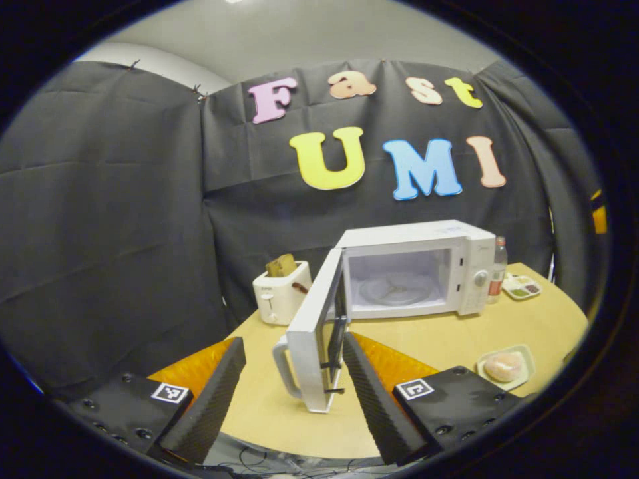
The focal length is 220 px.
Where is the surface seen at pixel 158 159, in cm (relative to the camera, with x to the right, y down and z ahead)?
(-71.0, -42.3, 69.6)

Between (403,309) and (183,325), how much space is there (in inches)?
35.12

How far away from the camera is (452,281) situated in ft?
1.598

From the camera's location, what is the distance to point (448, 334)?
440 millimetres

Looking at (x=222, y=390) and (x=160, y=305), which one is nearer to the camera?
(x=222, y=390)

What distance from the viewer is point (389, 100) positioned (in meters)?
0.862

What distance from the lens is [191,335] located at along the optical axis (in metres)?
0.758

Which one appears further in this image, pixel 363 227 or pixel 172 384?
pixel 363 227

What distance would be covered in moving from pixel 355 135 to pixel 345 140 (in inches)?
2.54

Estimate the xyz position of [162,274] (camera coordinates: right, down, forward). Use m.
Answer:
(-0.641, 0.165, 0.693)

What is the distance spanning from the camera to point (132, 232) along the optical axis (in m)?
0.584

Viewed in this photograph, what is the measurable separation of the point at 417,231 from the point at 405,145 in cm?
55.9

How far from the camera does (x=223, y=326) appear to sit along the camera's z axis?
36.86 inches

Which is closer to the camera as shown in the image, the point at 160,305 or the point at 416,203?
the point at 160,305

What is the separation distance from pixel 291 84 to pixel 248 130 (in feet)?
1.466

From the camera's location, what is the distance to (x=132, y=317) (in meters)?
0.531

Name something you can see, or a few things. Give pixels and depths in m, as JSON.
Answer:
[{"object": "white microwave", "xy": [417, 266], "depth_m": 0.746}, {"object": "white toaster", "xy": [281, 293], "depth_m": 0.602}, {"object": "round wooden table", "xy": [450, 336], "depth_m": 0.430}]

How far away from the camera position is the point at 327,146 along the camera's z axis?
0.932 m
